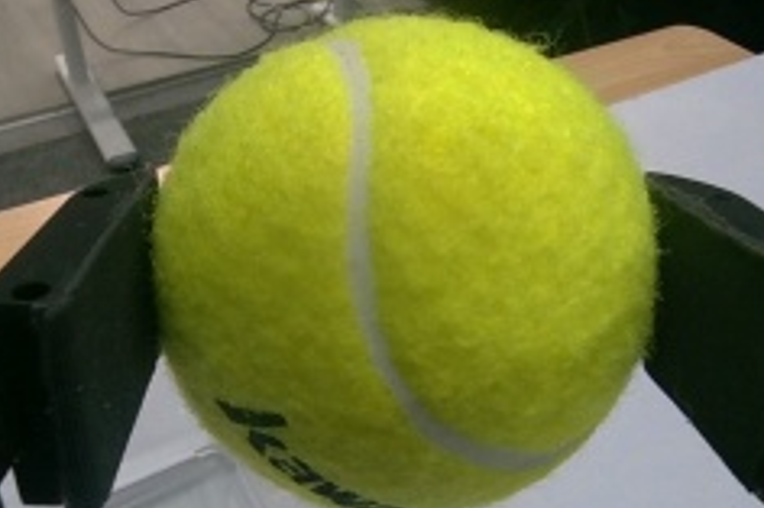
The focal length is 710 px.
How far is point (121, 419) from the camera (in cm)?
9.1
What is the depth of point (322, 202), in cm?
8.1
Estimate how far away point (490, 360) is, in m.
0.08
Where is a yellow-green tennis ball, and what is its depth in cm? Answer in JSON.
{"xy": [406, 266], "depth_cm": 8.0}
